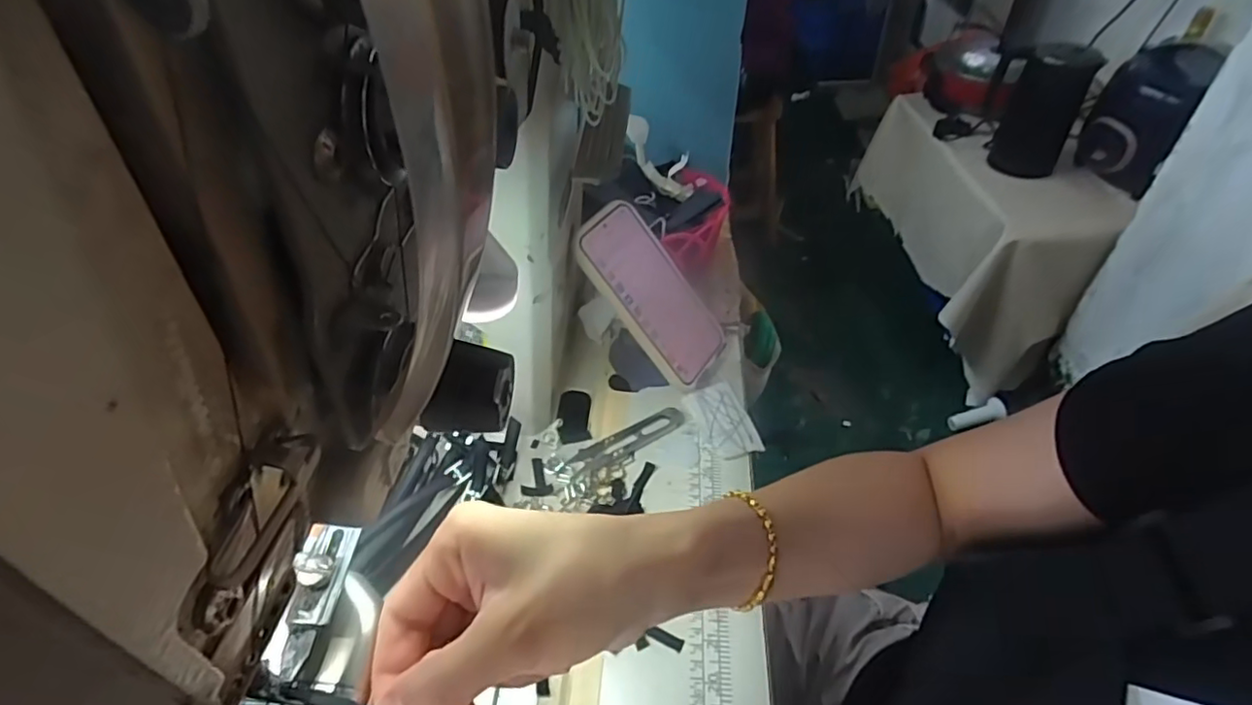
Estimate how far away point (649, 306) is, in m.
0.523
